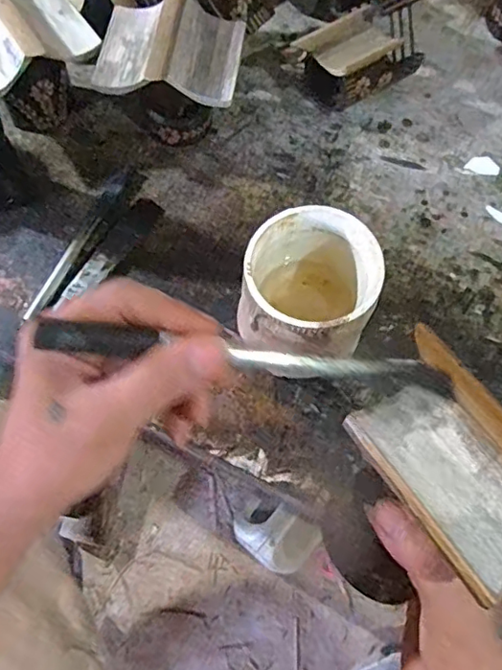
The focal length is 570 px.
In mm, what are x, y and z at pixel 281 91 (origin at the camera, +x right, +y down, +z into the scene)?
(33, -268, 604)

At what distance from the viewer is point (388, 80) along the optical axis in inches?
22.06

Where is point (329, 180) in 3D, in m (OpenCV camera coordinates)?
(0.078, -0.155, 0.558)

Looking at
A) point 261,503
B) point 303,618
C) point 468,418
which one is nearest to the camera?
point 468,418

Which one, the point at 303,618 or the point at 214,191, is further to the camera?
the point at 303,618

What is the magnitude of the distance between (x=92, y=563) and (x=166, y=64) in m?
0.763

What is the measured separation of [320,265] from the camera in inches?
18.19

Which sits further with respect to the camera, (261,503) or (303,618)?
(303,618)

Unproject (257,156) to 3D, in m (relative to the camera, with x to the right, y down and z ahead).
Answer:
(0.006, -0.182, 0.564)

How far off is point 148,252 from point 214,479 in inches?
21.74

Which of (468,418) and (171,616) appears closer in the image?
(468,418)

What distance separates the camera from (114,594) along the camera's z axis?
35.54 inches

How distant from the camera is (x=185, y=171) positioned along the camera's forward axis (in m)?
0.551

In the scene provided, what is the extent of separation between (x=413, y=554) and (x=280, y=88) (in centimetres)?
49.9

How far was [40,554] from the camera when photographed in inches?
19.41

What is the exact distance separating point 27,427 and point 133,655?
0.759 meters

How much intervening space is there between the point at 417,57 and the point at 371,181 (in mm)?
139

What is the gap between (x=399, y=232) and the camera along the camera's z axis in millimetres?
537

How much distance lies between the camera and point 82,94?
55.2 cm

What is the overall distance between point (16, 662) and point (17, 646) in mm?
11

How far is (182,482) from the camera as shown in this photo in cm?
96.2

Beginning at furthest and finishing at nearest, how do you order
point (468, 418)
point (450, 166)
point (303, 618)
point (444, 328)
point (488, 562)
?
1. point (303, 618)
2. point (450, 166)
3. point (444, 328)
4. point (468, 418)
5. point (488, 562)

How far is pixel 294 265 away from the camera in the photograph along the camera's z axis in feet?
1.528
